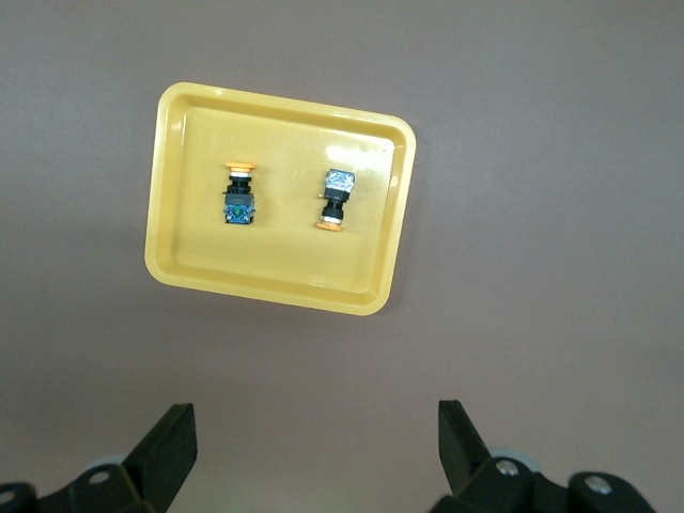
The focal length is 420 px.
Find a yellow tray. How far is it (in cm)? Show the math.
Pixel: (279, 259)
Opposite edges: (152, 179), (402, 219)
Apparent size = √((402 - 152)² + (219 - 179)²) = 253 px
Actual size ≈ 33.0 cm
Depth = focal length × actual size / apparent size = 420 × 33.0 / 253 = 54.8 cm
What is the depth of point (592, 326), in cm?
58.1
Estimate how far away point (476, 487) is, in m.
0.10
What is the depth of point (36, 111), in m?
0.55
